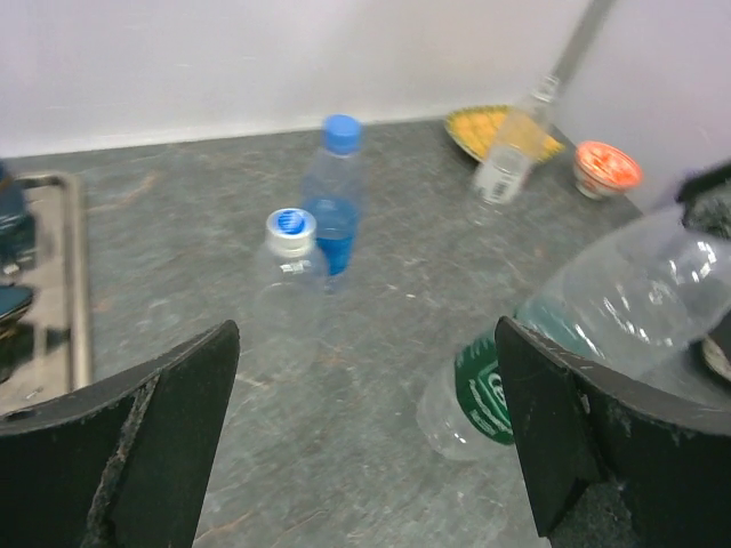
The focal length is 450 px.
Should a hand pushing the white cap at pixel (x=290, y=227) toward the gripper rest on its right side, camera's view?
No
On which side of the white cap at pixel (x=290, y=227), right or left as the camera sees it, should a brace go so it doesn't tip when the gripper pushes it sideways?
Left
